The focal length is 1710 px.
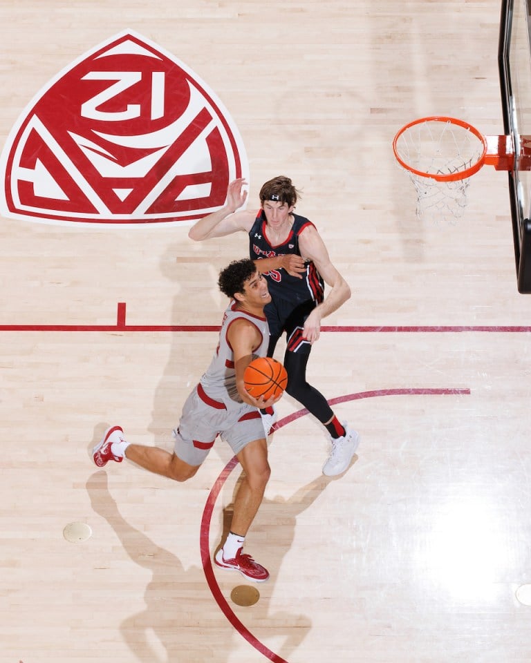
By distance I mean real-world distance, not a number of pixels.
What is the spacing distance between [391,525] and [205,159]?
187 inches

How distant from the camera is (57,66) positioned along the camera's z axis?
17125mm

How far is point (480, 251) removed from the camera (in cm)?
1508

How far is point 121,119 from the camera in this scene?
54.1 ft

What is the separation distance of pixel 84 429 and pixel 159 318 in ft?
4.71

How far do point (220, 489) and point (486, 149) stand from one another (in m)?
3.33

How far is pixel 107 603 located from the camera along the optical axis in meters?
12.3

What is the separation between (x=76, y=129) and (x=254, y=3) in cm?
276

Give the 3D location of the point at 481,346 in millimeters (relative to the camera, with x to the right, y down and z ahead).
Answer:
(1795, 123, 14211)

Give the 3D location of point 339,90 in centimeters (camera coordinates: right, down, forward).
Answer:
(73, -239, 1689)

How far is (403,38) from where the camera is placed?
17.4 m

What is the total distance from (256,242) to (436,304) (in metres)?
2.48

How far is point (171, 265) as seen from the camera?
1507cm

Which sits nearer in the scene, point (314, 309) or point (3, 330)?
point (314, 309)

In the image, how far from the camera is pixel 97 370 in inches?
555

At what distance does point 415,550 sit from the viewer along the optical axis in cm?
1262

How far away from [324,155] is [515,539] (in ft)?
16.2

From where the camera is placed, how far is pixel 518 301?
14633mm

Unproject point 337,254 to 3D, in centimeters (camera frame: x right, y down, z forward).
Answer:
(63, -68, 1511)

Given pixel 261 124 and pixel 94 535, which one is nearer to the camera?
pixel 94 535

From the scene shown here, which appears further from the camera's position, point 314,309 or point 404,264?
point 404,264
